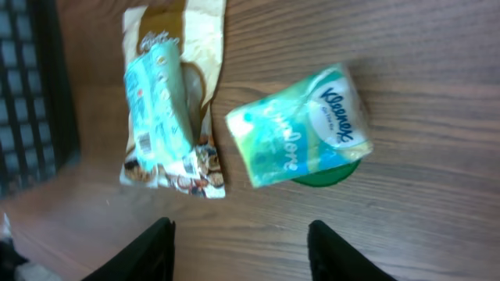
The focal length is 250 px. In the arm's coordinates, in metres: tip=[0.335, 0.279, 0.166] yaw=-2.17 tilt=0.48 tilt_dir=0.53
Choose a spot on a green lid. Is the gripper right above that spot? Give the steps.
Green lid: pixel (323, 179)
Spot straight below the gripper: (291, 178)
Error right in the picture ≈ 0.015 m
Error up in the picture ≈ -0.008 m
Picture right, in the arm's axes = (cos(yaw), sin(yaw)) = (cos(-2.17), sin(-2.17)) = (-0.564, -0.826)
Picture up, in the arm's axes = (-sin(yaw), cos(yaw)) = (0.826, -0.564)
Move = error right × picture right + error up × picture up = 0.015 × (-0.564, -0.826) + (-0.008) × (0.826, -0.564) = (-0.015, -0.008) m
New position = tip + move = (0.335, 0.279) + (-0.015, -0.008) = (0.320, 0.271) m
Distance to move = √((-0.015)² + (-0.008)²) = 0.017 m
Lined up (within 0.02 m)? 0.017 < 0.02, so yes
